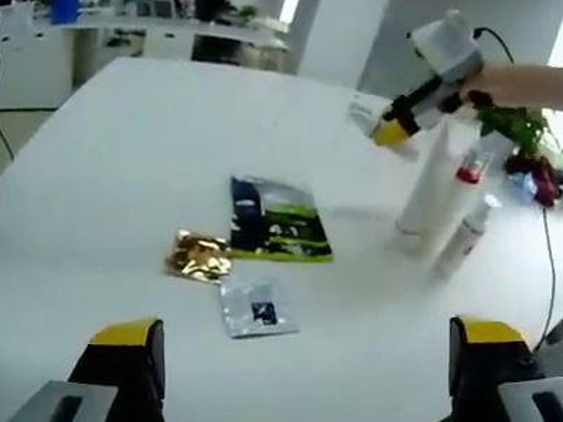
The surface at [426, 223] is at a depth of 35.3 cm.
Between the surface at [150, 4] and the surface at [426, 223], the distance is 387.0 cm.
Comparing the surface at [92, 112] with the surface at [347, 418], the object at greater depth is the surface at [92, 112].
The image puts the surface at [337, 174] at a depth of 50.9 cm.
The surface at [225, 30] lies at roughly 237.4 cm from the camera.
